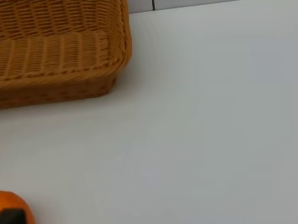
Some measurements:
<question>I want to know the distance between the gripper fingertips and the orange-tan basket at (36,85). In centimetres, please. Return JSON.</question>
<answer>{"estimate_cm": 39.9}</answer>
